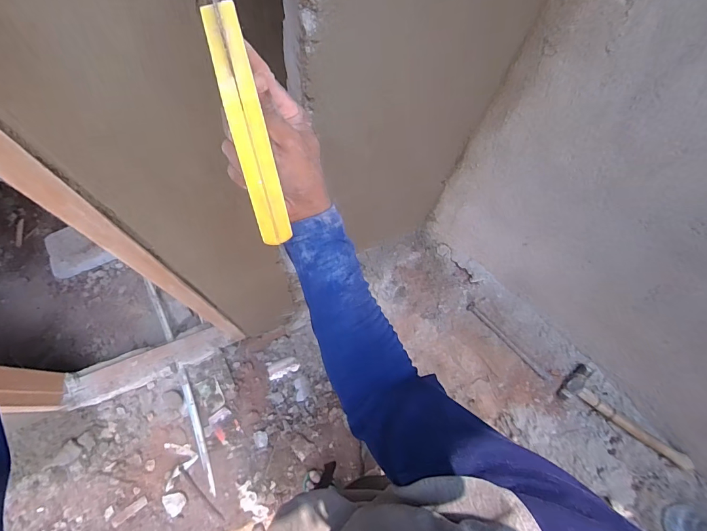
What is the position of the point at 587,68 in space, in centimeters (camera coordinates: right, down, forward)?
(29.1, -24.6, 47.6)

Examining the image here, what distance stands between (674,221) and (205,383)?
4.685 ft

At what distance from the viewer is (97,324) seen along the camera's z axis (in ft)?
5.21

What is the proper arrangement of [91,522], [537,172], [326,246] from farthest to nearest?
1. [91,522]
2. [537,172]
3. [326,246]

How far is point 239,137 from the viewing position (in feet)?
0.73

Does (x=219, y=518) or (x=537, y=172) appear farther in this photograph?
(x=219, y=518)

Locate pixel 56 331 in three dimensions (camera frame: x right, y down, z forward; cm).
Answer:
(-126.1, 27.8, 155.7)

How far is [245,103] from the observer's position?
0.701ft

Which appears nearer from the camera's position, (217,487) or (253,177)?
(253,177)

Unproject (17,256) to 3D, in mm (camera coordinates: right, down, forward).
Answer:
(-1537, -42, 1663)

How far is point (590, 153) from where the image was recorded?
1.837 feet

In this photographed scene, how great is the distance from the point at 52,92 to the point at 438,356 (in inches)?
38.81

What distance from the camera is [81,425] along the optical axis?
132.3cm

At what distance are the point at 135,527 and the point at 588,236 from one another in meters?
1.57

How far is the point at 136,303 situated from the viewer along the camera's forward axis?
1624 millimetres

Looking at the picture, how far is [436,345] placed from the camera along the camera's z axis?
3.406 ft

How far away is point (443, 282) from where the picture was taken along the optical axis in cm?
100.7

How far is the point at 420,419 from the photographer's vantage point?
33.0 cm

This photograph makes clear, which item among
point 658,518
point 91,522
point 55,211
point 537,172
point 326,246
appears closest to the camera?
point 326,246

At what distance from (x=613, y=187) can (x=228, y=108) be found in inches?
23.10

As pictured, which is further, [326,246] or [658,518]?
[658,518]

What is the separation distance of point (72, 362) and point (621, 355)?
6.107ft

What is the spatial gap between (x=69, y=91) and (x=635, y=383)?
1.10 metres
